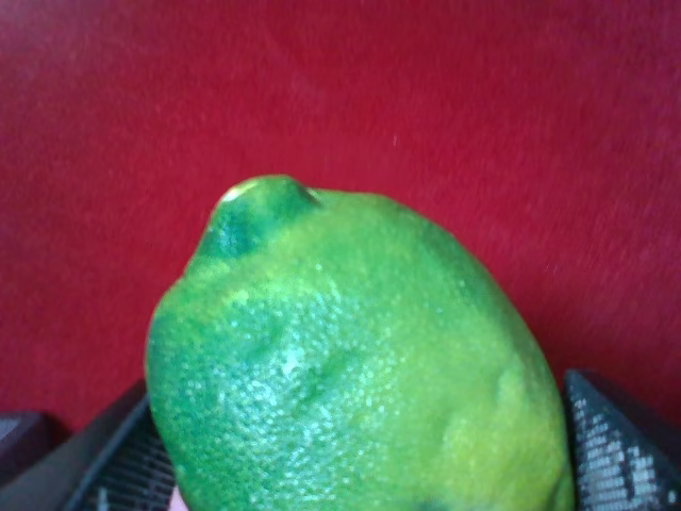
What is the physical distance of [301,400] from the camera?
8.6 cm

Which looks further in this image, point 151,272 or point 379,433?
point 151,272

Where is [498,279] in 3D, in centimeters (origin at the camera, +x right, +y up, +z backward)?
(6.8, -1.0, -28.5)

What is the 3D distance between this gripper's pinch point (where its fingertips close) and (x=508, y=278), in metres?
0.181

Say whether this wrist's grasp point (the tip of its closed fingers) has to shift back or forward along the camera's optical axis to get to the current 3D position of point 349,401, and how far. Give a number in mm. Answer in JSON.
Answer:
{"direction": "back", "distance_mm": 34}

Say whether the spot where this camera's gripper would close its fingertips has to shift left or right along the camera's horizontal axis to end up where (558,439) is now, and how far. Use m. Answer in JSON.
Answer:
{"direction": "right", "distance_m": 0.029}

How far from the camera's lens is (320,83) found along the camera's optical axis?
271 millimetres

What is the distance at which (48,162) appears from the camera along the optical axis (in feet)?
0.922

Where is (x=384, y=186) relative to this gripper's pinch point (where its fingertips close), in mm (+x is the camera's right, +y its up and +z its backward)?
(15, 60, -156)

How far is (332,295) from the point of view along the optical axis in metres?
0.089

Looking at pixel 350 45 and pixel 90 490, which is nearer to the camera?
pixel 90 490

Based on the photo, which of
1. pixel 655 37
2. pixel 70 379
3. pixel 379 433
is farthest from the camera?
pixel 70 379

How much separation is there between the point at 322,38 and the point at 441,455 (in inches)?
8.49

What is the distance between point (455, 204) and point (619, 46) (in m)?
0.091

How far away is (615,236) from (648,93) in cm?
6.1

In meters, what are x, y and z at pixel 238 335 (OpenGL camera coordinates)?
(-0.014, -0.011, -0.087)

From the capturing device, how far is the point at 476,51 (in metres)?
0.268

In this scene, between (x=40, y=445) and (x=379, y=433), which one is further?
(x=40, y=445)

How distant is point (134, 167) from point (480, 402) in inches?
9.03

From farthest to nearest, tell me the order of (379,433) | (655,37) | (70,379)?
1. (70,379)
2. (655,37)
3. (379,433)

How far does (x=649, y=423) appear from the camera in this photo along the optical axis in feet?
0.311

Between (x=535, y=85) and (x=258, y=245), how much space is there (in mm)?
212

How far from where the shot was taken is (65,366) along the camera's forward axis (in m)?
0.304

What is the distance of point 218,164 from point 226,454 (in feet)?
0.685

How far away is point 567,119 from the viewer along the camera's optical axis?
274 millimetres

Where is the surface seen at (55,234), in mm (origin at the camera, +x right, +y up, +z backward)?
(-127, 10, -289)

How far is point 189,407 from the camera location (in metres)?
0.089
